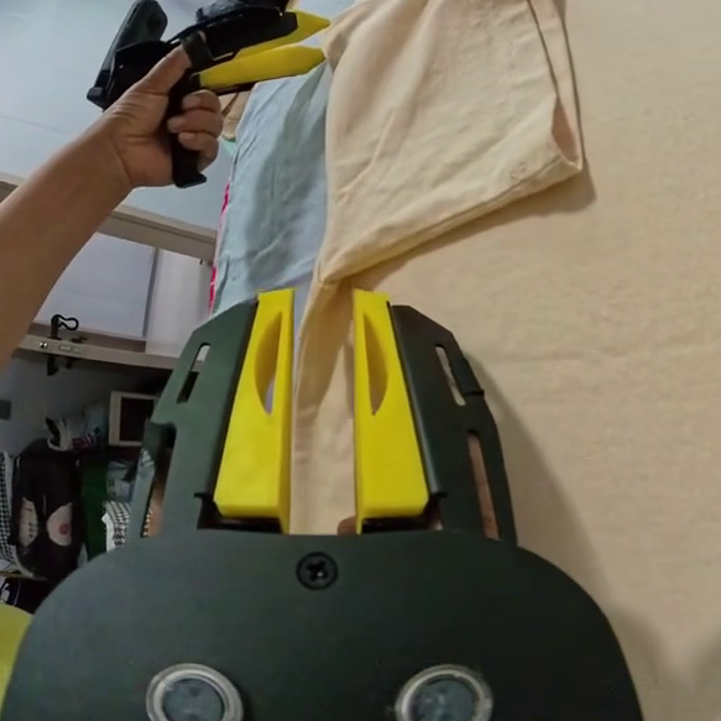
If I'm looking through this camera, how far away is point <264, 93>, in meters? 0.335m
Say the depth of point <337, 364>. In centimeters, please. 19.1cm
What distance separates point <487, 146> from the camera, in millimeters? 132mm
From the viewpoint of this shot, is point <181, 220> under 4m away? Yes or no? Yes
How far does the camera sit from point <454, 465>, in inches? 2.8in
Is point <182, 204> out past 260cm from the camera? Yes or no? No
